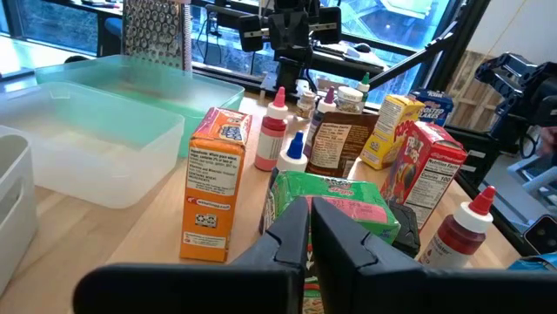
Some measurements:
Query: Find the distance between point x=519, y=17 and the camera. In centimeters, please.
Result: about 236.5 centimeters
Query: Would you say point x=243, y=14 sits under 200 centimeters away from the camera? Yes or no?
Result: yes
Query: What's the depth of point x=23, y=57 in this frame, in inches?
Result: about 103.5 inches
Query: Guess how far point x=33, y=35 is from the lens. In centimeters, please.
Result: about 312.9 centimeters
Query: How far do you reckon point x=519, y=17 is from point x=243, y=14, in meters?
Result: about 2.595 meters
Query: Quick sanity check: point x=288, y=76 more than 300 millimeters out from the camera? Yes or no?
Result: yes
